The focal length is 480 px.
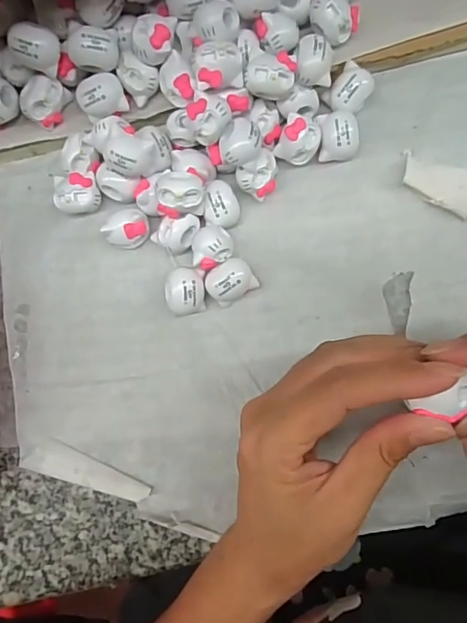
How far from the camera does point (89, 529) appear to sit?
0.863 ft

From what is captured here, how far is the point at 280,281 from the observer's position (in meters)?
0.267

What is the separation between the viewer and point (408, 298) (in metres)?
0.261

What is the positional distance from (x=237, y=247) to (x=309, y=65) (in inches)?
3.94

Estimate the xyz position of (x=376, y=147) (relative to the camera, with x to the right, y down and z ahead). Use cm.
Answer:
(8.1, -9.3, 27.5)

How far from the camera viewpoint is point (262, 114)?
262 mm

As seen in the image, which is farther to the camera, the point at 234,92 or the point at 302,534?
the point at 234,92

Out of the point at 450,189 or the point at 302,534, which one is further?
the point at 450,189

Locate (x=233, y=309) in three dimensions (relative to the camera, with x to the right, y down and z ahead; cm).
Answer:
(0.0, -0.1, 26.8)

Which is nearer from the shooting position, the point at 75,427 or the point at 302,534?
the point at 302,534

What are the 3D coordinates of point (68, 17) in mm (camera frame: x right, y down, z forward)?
(-85, -151, 249)

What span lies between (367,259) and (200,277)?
0.298 ft

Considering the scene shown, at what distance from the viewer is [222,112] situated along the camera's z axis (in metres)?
0.240

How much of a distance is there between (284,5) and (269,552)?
0.265m

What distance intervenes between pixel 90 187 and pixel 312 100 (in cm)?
13.1

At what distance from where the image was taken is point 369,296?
0.851ft

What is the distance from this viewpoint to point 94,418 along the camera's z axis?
0.267m

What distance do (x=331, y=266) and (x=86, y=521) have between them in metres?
0.193

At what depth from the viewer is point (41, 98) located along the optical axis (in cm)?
25.7

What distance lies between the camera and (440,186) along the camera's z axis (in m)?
0.261

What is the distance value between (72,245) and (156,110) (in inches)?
3.57
